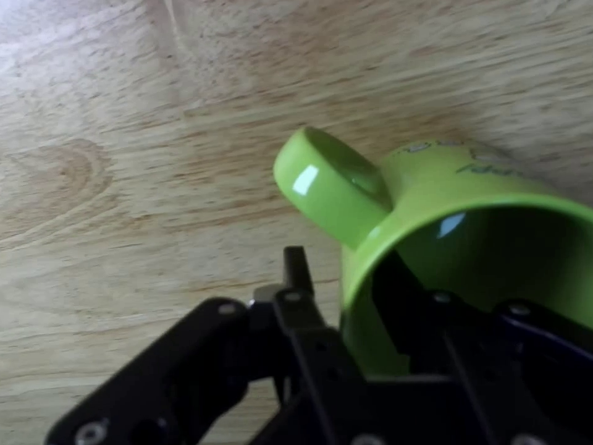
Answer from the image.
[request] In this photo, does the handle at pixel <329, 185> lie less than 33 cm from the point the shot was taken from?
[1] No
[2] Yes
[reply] [2]
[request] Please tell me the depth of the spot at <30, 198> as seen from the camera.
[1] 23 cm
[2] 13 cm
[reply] [1]
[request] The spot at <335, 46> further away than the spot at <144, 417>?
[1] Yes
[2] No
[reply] [1]
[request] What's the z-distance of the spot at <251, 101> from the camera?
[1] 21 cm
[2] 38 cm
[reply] [1]
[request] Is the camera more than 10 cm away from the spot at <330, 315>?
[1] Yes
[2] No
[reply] [1]
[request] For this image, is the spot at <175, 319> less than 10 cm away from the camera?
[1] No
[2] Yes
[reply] [1]
